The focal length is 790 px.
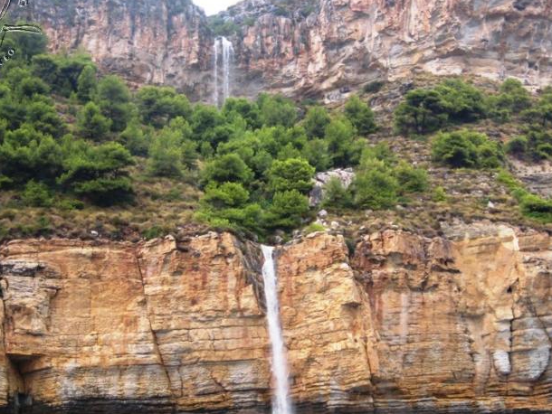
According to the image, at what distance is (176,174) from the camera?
4980cm

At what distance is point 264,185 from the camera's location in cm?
4991

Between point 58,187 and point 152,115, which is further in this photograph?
point 152,115

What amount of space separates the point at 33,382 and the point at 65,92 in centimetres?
3552

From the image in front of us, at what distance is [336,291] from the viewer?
36.6 m

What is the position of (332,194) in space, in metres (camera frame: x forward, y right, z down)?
(46.05, 3.30, -0.71)

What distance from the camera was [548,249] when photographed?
38.5 metres

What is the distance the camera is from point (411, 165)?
51.9 metres

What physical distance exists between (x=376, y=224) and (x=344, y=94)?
38534 millimetres

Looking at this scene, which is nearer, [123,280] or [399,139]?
[123,280]

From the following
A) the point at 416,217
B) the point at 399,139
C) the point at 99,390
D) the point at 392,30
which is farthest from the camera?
the point at 392,30

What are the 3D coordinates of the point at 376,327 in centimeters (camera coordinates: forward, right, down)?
(3666, 470, 563)

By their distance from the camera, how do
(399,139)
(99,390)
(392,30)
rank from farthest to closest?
(392,30) > (399,139) > (99,390)

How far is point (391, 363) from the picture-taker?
35.7m

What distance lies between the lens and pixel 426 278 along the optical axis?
3786cm

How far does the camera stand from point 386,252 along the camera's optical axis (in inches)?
1496

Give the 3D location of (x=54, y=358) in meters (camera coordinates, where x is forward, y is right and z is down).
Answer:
(33.81, -9.60, 6.57)

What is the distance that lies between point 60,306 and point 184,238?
6.55 metres

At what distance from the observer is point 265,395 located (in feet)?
116

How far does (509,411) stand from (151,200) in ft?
72.2

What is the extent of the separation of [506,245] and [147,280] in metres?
17.5

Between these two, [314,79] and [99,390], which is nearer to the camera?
[99,390]

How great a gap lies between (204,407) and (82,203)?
13131 millimetres
